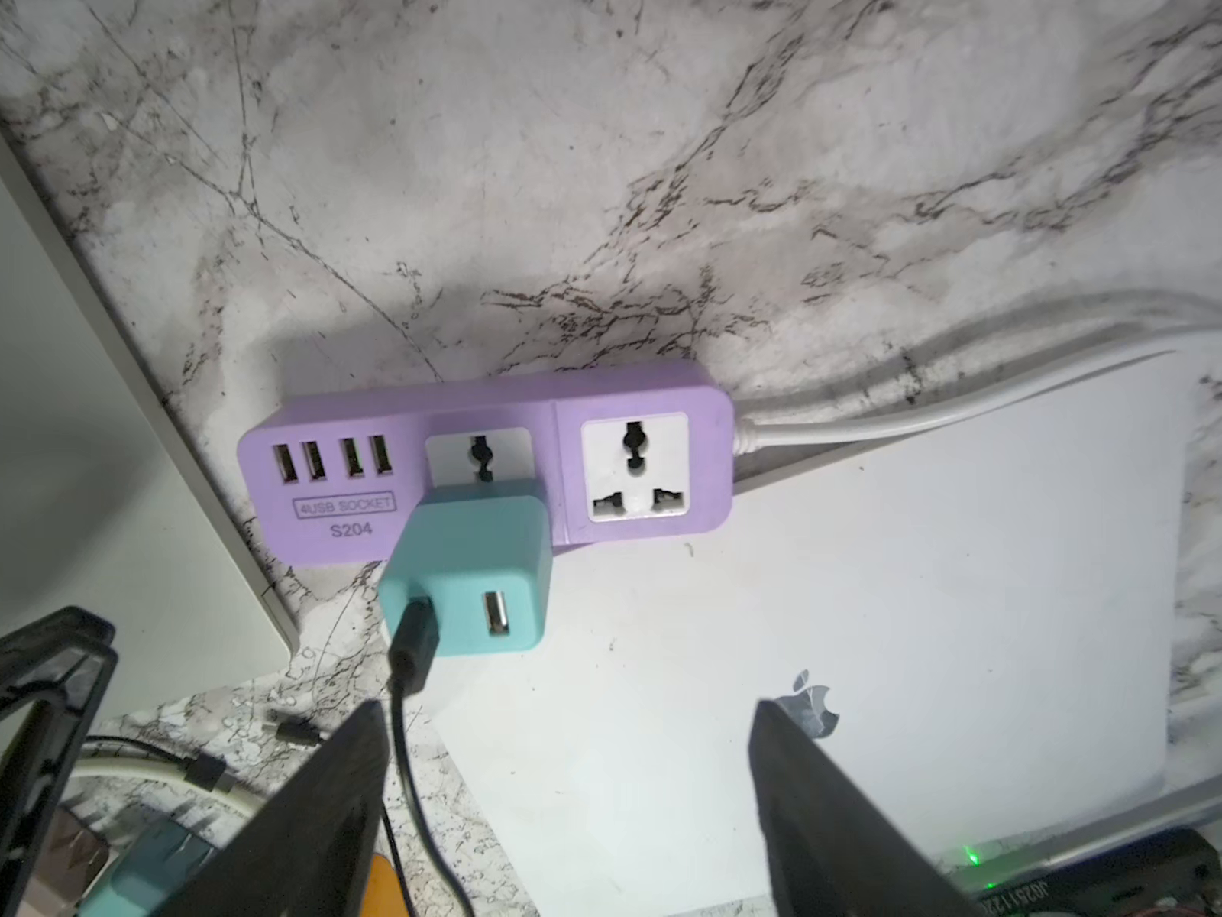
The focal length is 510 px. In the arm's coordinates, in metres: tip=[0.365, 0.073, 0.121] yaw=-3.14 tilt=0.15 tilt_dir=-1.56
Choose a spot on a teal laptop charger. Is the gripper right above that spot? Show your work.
Teal laptop charger: pixel (467, 579)
Spot straight below the gripper: (576, 525)
Error right in the picture ~ -0.027 m
Error up in the picture ~ 0.010 m (measured in the arm's xy plane; from this camera angle, the point appears below the landing spot)
Picture right, in the arm's axes = (cos(yaw), sin(yaw)) = (cos(-3.14), sin(-3.14)) = (-1.000, -0.002)
Picture up, in the arm's axes = (-sin(yaw), cos(yaw)) = (0.002, -1.000)
Move = error right * picture right + error up * picture up = -0.027 * (-1.000, -0.002) + 0.010 * (0.002, -1.000) = (0.027, -0.010) m
Target = tip + move = (0.365, 0.073) + (0.027, -0.010) = (0.392, 0.063) m
Distance to move = sqrt(0.027**2 + (-0.010)**2) = 0.029 m
Lined up (within 0.02 m)? 0.029 >= 0.02, so no
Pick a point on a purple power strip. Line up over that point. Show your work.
Purple power strip: pixel (643, 413)
Spot straight below the gripper: (576, 525)
Error right in the picture ~ 0.020 m
Error up in the picture ~ 0.037 m
Picture right, in the arm's axes = (cos(yaw), sin(yaw)) = (cos(-3.14), sin(-3.14)) = (-1.000, -0.002)
Picture up, in the arm's axes = (-sin(yaw), cos(yaw)) = (0.002, -1.000)
Move = error right * picture right + error up * picture up = 0.020 * (-1.000, -0.002) + 0.037 * (0.002, -1.000) = (-0.020, -0.037) m
Target = tip + move = (0.365, 0.073) + (-0.020, -0.037) = (0.345, 0.036) m
Distance to move = sqrt((-0.020)**2 + (-0.037)**2) = 0.042 m
Lined up already (within 0.02 m)? 0.042 >= 0.02, so no
